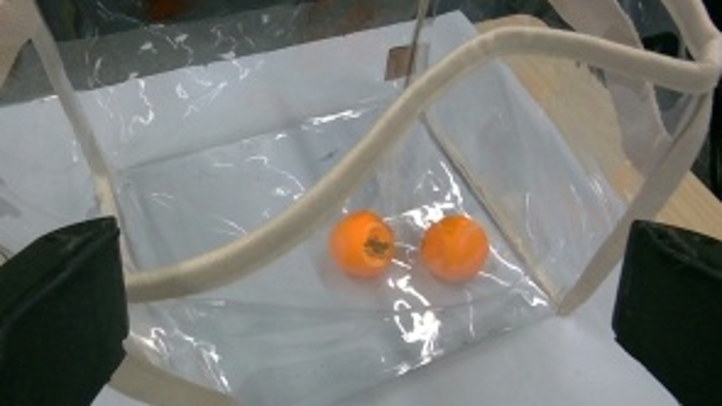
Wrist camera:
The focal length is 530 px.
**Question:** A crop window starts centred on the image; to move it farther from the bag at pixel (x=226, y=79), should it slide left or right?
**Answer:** right

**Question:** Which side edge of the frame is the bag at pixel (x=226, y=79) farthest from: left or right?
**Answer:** right

